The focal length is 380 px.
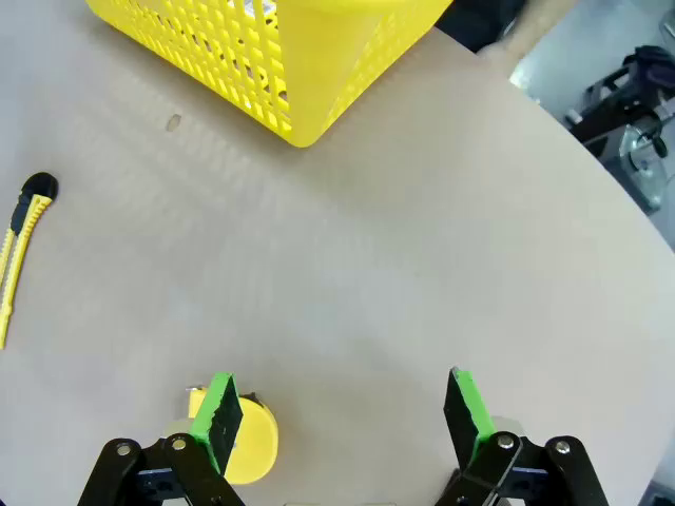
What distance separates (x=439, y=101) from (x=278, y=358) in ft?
0.80

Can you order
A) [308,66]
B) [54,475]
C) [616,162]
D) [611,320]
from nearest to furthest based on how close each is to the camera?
[308,66], [54,475], [611,320], [616,162]

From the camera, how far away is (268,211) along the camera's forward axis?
0.861ft

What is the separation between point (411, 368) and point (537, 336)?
0.362 ft

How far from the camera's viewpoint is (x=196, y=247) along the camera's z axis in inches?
9.87

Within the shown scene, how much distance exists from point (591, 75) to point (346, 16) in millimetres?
2327

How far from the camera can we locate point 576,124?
4.721 ft

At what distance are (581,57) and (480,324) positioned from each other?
7.496 feet

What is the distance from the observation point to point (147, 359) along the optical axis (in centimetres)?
23.1

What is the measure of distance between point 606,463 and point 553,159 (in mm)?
297

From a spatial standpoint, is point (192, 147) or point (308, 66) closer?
point (308, 66)

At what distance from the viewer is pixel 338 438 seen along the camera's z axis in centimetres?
24.0

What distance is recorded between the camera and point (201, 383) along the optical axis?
0.769 feet

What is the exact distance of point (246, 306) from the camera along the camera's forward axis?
24.8cm

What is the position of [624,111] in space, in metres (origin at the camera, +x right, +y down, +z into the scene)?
(1.209, -0.636, 1.196)

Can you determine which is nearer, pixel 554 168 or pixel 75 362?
pixel 75 362

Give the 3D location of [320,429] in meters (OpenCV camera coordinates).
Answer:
(-0.012, 0.112, 0.240)

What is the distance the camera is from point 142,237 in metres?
0.25

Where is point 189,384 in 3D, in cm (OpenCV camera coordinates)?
(-9.9, 8.1, 23.3)

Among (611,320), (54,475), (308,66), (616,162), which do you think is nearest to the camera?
(308,66)

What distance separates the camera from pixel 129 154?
25.5 centimetres

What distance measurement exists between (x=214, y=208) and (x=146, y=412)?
0.495 feet

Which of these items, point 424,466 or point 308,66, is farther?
point 424,466
